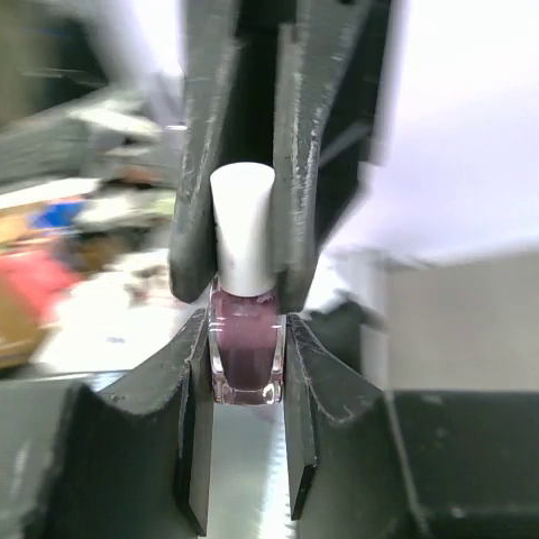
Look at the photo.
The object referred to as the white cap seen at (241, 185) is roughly 3 cm long.
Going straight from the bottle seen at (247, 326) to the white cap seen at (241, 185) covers 3 cm.
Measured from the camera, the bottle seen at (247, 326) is 11 cm away.
